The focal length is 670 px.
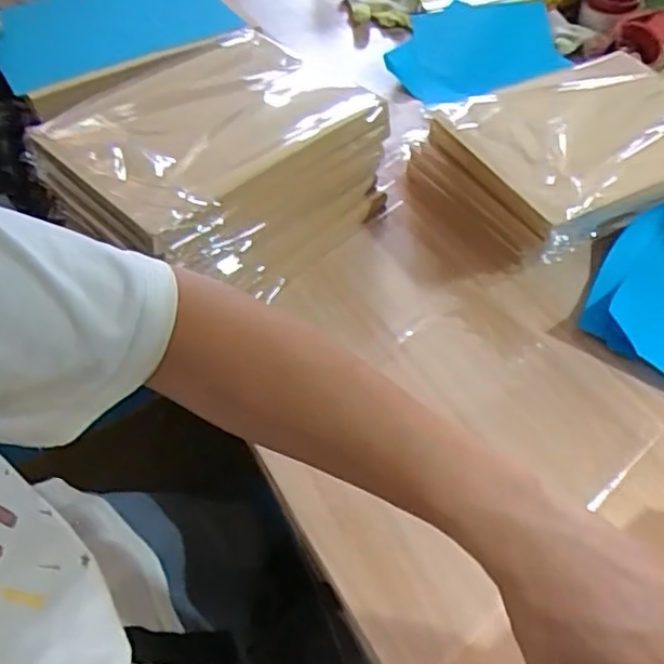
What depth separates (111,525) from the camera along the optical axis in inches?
24.87

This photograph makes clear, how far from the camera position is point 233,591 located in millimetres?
719

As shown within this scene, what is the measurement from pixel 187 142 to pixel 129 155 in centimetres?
5.5

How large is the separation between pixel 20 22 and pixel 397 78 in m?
0.516

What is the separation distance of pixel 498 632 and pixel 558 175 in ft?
1.422

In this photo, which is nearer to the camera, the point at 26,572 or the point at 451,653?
the point at 26,572

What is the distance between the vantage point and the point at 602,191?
0.672m

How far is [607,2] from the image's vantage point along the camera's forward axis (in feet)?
3.363

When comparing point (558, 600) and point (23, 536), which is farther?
point (23, 536)

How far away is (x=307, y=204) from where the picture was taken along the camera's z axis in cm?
69.4

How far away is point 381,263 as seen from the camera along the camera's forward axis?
0.776m

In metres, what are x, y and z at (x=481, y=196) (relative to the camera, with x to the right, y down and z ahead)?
(0.169, -0.153, 0.761)

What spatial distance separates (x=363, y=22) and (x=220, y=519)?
81.4cm

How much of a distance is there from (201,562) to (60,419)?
1.238 feet

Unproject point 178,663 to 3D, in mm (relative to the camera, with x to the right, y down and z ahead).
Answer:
(-124, 268, 546)

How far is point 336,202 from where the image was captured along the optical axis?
0.738 m

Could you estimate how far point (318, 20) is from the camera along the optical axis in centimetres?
116.4

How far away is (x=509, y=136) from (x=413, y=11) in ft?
1.637

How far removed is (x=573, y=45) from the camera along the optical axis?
3.403ft

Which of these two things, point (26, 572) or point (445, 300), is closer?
point (26, 572)

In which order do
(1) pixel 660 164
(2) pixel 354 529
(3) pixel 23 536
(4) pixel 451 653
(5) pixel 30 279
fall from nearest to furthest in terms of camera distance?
(5) pixel 30 279
(3) pixel 23 536
(4) pixel 451 653
(2) pixel 354 529
(1) pixel 660 164

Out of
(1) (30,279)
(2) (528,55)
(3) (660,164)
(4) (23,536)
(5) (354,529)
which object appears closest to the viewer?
(1) (30,279)

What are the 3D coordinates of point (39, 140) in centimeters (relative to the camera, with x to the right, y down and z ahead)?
(-28.3, -18.6, 65.3)
